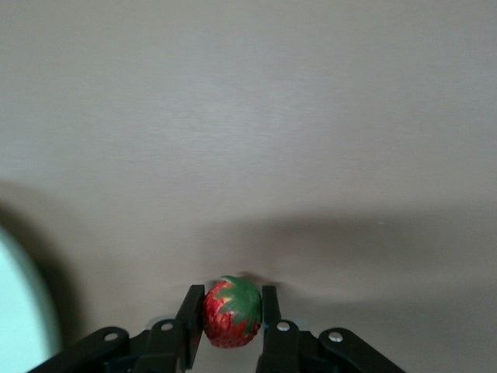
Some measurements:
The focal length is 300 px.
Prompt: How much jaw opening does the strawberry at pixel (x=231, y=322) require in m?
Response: roughly 0.027m

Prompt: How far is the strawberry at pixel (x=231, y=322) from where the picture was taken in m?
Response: Roughly 0.130m.

